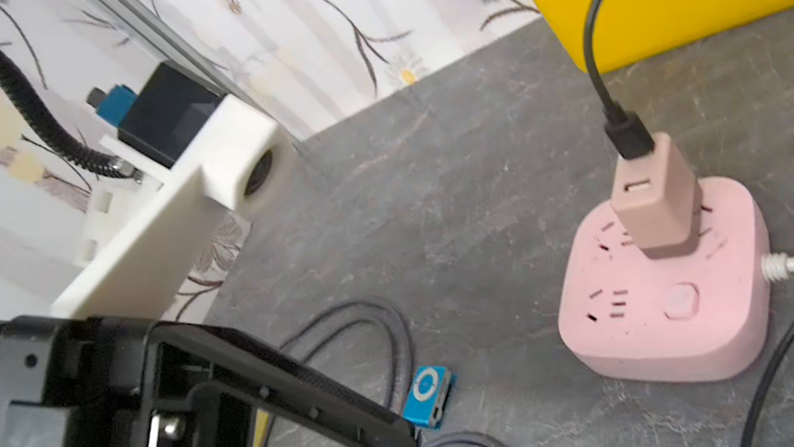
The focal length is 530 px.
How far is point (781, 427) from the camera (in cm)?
22.5
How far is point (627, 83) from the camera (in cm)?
40.5
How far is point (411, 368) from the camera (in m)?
0.407
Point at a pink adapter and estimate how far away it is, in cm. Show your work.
Position in the image: (662, 316)
Endpoints: (572, 247), (761, 271)
Apparent size = √((761 − 572)² + (271 − 247)²) = 191 px
Physical size ≈ 9.9 cm
Depth = focal length × physical size ÷ apparent size = 530 × 9.9 ÷ 191 = 27.5 cm
